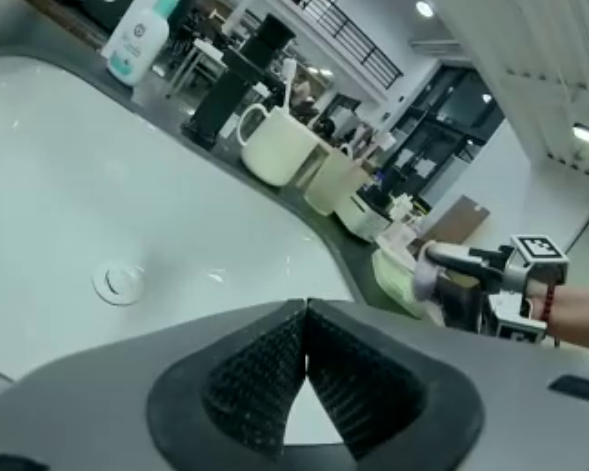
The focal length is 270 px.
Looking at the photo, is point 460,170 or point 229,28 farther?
point 229,28

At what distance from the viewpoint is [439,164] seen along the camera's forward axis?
18.092 feet

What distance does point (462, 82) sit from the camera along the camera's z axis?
5.53m

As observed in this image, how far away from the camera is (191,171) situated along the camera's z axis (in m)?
0.29

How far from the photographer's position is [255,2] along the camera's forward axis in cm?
564.6

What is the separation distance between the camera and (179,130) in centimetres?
31.9

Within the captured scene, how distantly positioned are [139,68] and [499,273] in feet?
1.73

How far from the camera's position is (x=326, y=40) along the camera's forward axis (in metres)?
6.32

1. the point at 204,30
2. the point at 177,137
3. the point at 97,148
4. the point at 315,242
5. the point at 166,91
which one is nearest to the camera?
the point at 97,148

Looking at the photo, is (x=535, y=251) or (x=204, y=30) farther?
(x=204, y=30)

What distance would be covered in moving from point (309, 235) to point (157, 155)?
0.726 feet

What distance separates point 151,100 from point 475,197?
16.984 ft

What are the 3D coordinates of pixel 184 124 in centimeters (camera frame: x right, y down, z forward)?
(-14.8, -14.2, 32.9)

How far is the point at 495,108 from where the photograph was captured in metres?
4.60

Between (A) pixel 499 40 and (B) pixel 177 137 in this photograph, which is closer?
(B) pixel 177 137

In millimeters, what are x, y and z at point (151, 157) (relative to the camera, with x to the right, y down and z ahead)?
(-150, -76, 260)

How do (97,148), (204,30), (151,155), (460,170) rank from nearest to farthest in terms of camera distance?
(97,148) → (151,155) → (204,30) → (460,170)

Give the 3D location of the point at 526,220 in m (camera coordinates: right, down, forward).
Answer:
(3.520, -0.040, 3.486)

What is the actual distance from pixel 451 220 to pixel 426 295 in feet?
15.48

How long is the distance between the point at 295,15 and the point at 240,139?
7.85 m

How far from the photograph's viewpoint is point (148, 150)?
10.29 inches

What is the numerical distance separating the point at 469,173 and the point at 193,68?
4.83 metres

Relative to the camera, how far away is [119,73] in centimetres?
27.4
